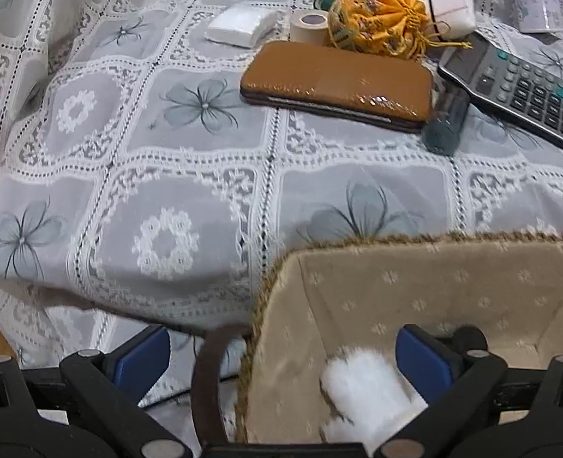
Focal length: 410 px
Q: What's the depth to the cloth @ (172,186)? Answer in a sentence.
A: Seen from the camera, the cloth @ (172,186) lies at a depth of 26.7 cm.
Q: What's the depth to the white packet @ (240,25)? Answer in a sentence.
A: Seen from the camera, the white packet @ (240,25) lies at a depth of 37.0 cm.
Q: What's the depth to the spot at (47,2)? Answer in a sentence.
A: Seen from the camera, the spot at (47,2) lies at a depth of 31.6 cm.
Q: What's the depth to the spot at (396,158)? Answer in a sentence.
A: Seen from the camera, the spot at (396,158) lies at a depth of 26.4 cm.
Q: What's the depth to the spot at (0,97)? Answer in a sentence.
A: Seen from the camera, the spot at (0,97) lies at a depth of 30.3 cm.
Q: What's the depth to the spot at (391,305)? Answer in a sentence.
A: Seen from the camera, the spot at (391,305) lies at a depth of 25.5 cm.
